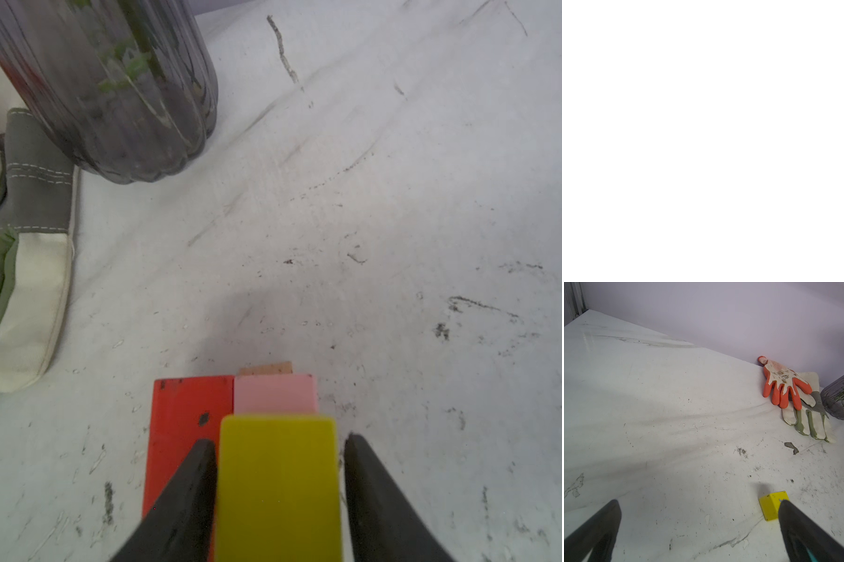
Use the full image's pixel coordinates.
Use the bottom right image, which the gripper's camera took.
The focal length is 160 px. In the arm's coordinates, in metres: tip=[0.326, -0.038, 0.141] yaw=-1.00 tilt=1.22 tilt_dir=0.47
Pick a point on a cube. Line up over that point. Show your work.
Cube: at (770, 506)
Where the gripper would land: (671, 541)
Gap right in the image ≈ 0.130 m
Gap up in the image ≈ 0.036 m
Image right, in the arm's axes = (cos(yaw), sin(yaw)) = (cos(-1.00), sin(-1.00)) = (0.540, -0.841)
Image up, in the arm's axes = (-sin(yaw), cos(yaw)) = (0.841, 0.540)
Move = gap right * image right + gap up * image up = 0.130 * (0.540, -0.841) + 0.036 * (0.841, 0.540) = (0.100, -0.090) m
Goal = tip + move = (0.326, -0.038) + (0.100, -0.090) = (0.426, -0.128) m
Length of the move = sqrt(0.100^2 + (-0.090)^2) = 0.135 m
Lined up to begin with (within 0.02 m)? 0.135 >= 0.02, so no
